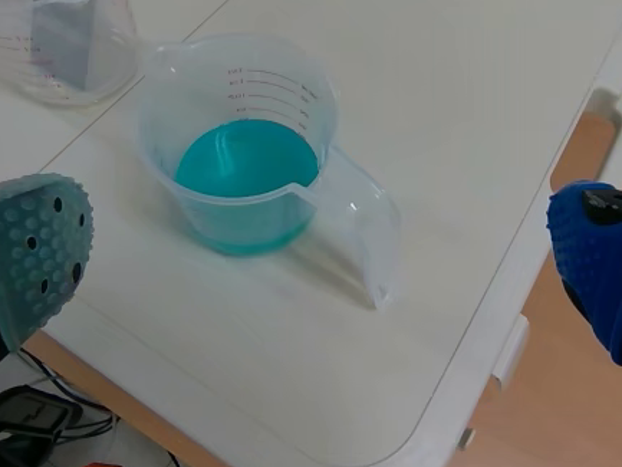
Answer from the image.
Is the spot at (286, 213) nearer to the camera than the spot at (596, 30), or the other way round? Answer: spot at (286, 213)
Give me the depth of the spot at (247, 92). [centimetres] No need to be exact. Answer: 31
what depth is the spot at (267, 117) at
[centimetres] No need to be exact. Answer: 32
What's the range from the camera to the spot at (502, 334) in centimetres? No need to be exact. Answer: 30
Tell me the distance from the camera to the spot at (499, 359). [centimetres] No need to be exact. Answer: 31
